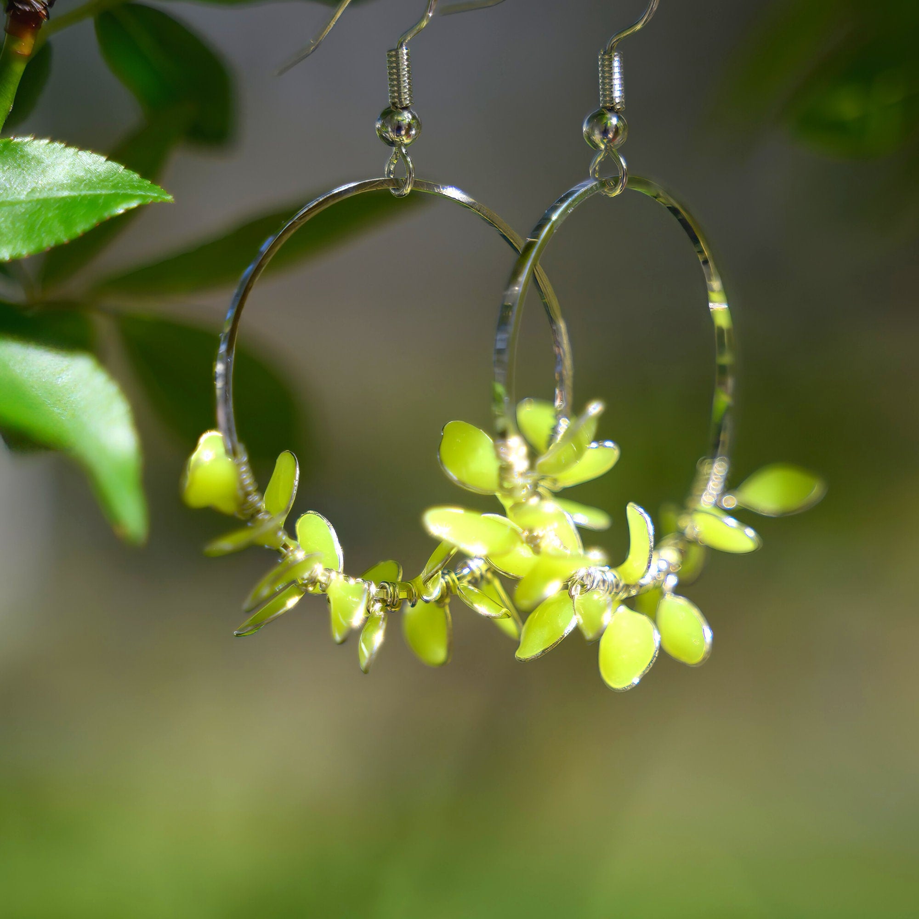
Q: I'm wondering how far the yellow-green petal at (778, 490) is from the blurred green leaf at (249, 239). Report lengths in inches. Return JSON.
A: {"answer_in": 1.9}
